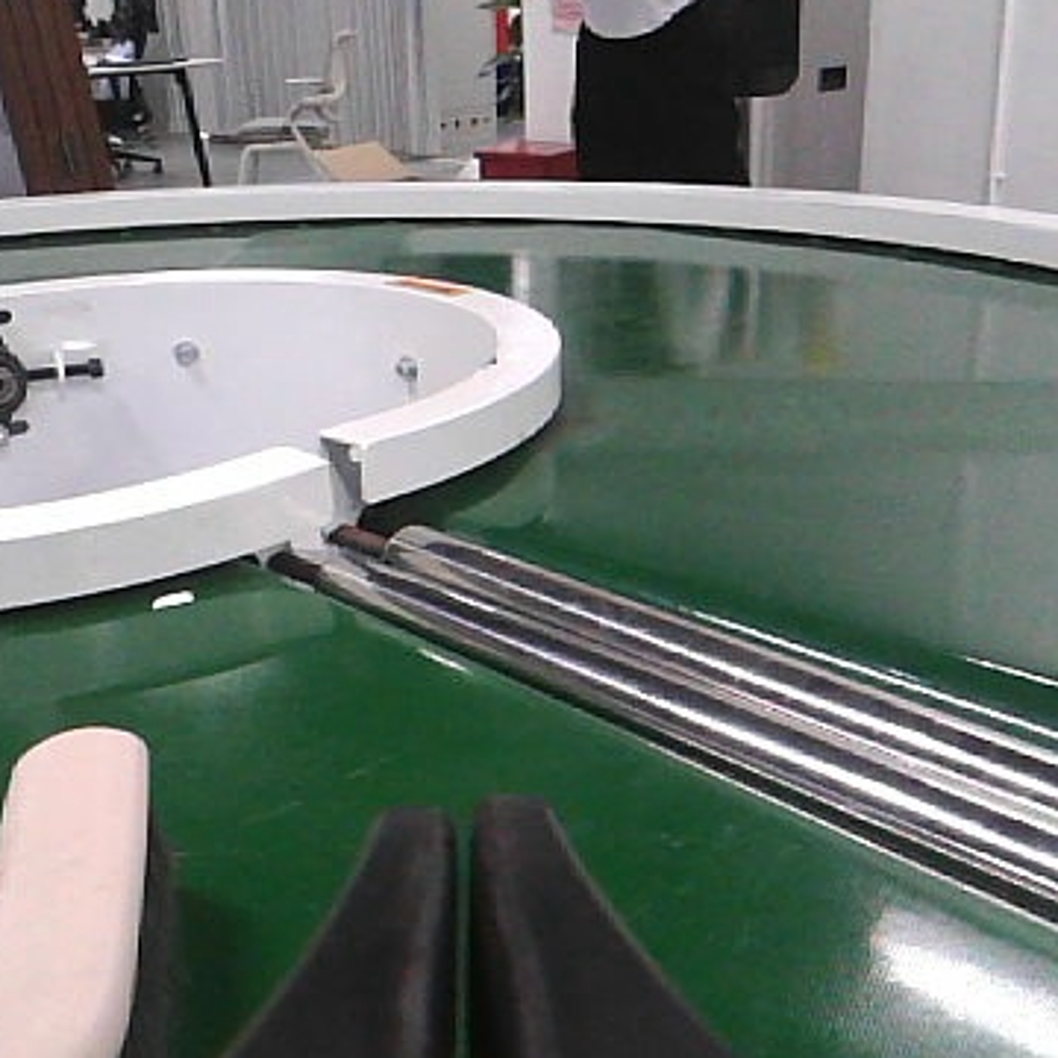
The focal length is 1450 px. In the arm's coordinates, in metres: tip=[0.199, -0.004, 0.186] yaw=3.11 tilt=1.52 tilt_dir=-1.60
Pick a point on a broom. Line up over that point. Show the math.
Broom: at (54, 980)
Going straight down, the gripper lands at: (449, 906)
Gap right in the picture ≈ -0.085 m
Gap up in the picture ≈ 0.143 m (measured in the arm's xy plane; from this camera angle, the point appears below the landing spot)
Picture right, in the arm's axes = (cos(yaw), sin(yaw)) = (cos(3.11), sin(3.11)) = (-1.000, 0.032)
Picture up, in the arm's axes = (-sin(yaw), cos(yaw)) = (-0.032, -1.000)
Move = gap right * picture right + gap up * picture up = -0.085 * (-1.000, 0.032) + 0.143 * (-0.032, -1.000) = (0.080, -0.146) m
New position = tip + move = (0.199, -0.004) + (0.080, -0.146) = (0.279, -0.150) m
Length of the move = sqrt(0.080^2 + (-0.146)^2) = 0.166 m
Lined up already (within 0.02 m)? 0.166 >= 0.02, so no
